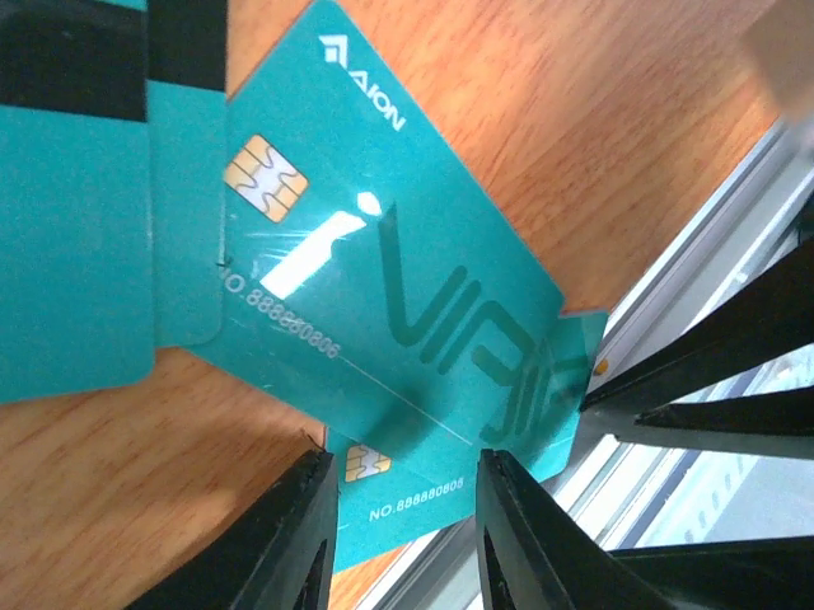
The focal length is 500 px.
Starting above the teal card located at 388,305, does the gripper need to move right in the image to reach the VIP card located at 185,31?

no

If I want to set a napkin beside the VIP card located at 185,31 on the side facing the teal card located at 388,305, which side of the VIP card located at 185,31 is that in the image, left or right?

right

If you slide a card upward over the picture from the bottom, which of the VIP card located at 185,31 or the teal card located at 388,305 disappears sooner?

the teal card

Sweeping upward from the bottom border of the picture, would the VIP card located at 185,31 be reached after the teal card located at 388,305?

yes

